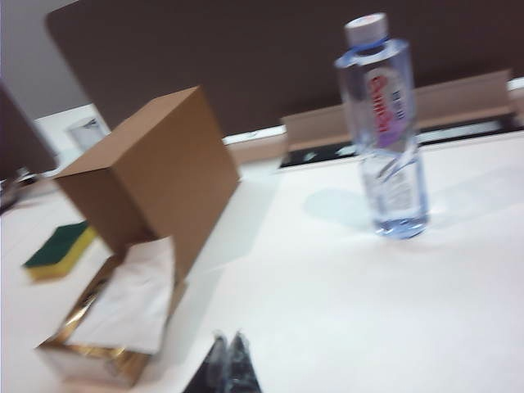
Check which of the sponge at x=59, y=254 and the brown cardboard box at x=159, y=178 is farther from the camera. The sponge
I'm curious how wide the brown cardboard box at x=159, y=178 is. 23.0 centimetres
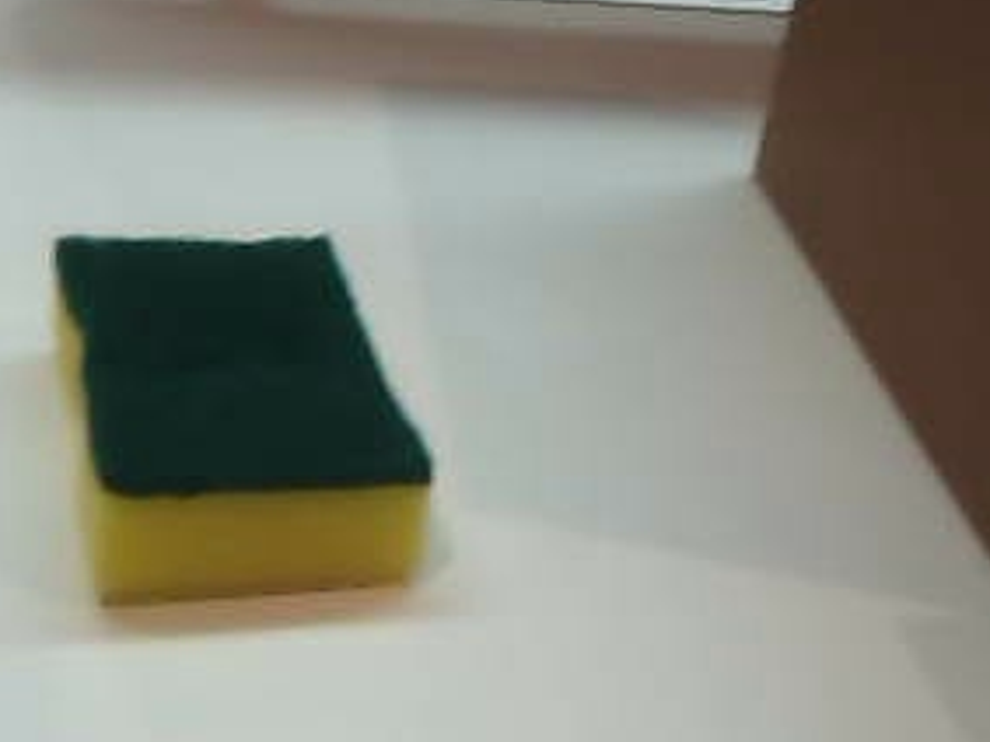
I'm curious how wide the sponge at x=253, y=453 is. 6.6 centimetres
